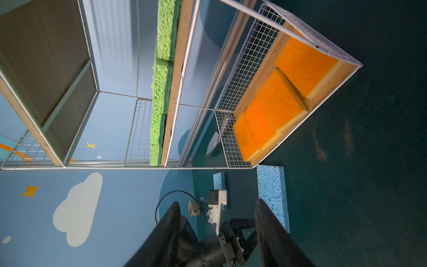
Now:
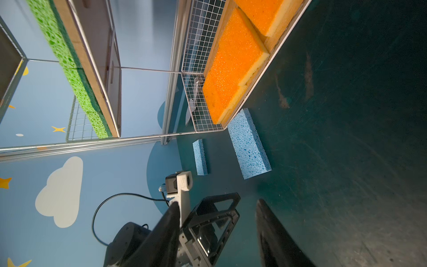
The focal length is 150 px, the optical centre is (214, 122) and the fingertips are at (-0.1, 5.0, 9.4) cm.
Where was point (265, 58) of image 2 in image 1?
[304, 114]
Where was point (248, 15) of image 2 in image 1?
[289, 78]
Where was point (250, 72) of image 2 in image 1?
[289, 123]
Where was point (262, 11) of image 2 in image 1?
[304, 79]
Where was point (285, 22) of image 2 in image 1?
[325, 90]
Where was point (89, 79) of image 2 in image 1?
[167, 121]
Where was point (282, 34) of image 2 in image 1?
[321, 98]
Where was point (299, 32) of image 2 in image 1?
[337, 99]
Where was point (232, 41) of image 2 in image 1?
[272, 95]
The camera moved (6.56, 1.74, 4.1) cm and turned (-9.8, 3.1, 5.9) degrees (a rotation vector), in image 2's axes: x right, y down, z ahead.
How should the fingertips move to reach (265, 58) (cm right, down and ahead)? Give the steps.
Match in image 1: (304, 114)
Lens distortion: small
Corrected for the turn = (304, 114) rotated by (9.8, -3.1, -5.9) degrees = (293, 80)
Parallax in x = 293 - 265 = 28 px
Pixels from centre = 293 - 214 = 79 px
Depth = (focal length * move right - pixels from centre * move ahead) / parallax = (150 * 6.56 - 79 * 4.1) / 28 = (984 - 323.9) / 28 = 660.1 / 28 = 23.6 cm
Right of the camera ~ 7.9 cm
Down from the camera ~ -9.3 cm
From the fingertips = (right, down, depth) - fingertips = (7.9, -9.3, 23.6) - (-0.1, 5.0, 9.4) = (8.0, -14.3, 14.2) cm
Between the fingers? no
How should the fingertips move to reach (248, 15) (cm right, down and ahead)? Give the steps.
Match in image 1: (289, 78)
Lens distortion: small
Corrected for the turn = (289, 78) rotated by (9.8, -3.1, -5.9) degrees = (278, 42)
Parallax in x = 278 - 248 = 30 px
Pixels from centre = 278 - 214 = 64 px
Depth = (focal length * move right - pixels from centre * move ahead) / parallax = (150 * 6.56 - 64 * 4.1) / 30 = (984 - 262.4) / 30 = 721.6 / 30 = 24.1 cm
Right of the camera ~ 5.3 cm
Down from the camera ~ -15.9 cm
From the fingertips = (right, down, depth) - fingertips = (5.3, -15.9, 24.1) - (-0.1, 5.0, 9.4) = (5.4, -20.9, 14.7) cm
Between the fingers? no
